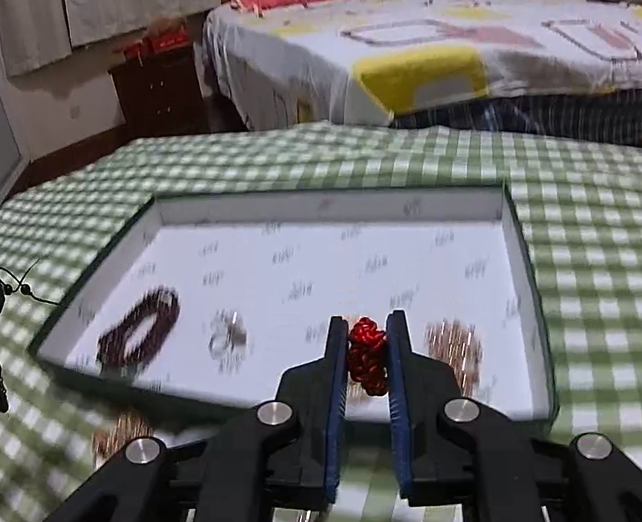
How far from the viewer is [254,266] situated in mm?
345

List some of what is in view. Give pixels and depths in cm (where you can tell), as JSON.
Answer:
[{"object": "shallow dark green tray", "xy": [540, 339], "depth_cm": 20.5}, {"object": "beaded bracelet", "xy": [142, 327]}, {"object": "red knotted charm", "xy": [366, 355], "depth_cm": 11.2}]

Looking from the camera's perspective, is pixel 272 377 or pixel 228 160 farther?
pixel 228 160

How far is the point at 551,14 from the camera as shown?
3.054 feet

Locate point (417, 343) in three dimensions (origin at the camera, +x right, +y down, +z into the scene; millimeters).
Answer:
(58, 51, 256)

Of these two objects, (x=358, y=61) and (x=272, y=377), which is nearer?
(x=272, y=377)

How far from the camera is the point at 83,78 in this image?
2.117 metres

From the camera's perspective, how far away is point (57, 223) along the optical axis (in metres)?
0.483

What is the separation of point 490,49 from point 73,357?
69.8cm

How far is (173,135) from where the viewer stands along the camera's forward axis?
2.196 meters

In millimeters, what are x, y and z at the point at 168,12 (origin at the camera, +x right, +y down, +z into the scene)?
(-912, -1381, 2051)

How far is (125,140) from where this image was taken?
2254 mm

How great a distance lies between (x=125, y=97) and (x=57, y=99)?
624 millimetres

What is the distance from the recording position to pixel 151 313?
31.3cm

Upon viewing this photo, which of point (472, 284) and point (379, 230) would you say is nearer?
point (472, 284)

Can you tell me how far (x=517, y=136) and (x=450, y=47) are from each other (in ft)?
0.671

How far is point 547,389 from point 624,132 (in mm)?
908

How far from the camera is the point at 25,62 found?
1866 mm
